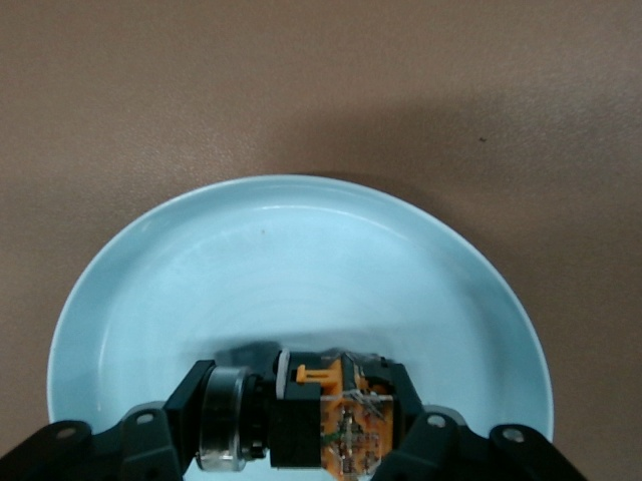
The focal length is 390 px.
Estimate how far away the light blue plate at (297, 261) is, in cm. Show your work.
Physical size ≈ 15.8 cm
Opposite edges: (67, 301), (521, 307)
Size in the image = √((521 - 67)² + (307 - 301)²) = 454 px
Distance from the camera = focal length × physical size / size in the image = 390 × 15.8 / 454 = 13.6 cm
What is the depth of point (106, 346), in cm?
15.1
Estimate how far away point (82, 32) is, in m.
0.137
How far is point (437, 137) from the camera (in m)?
0.136
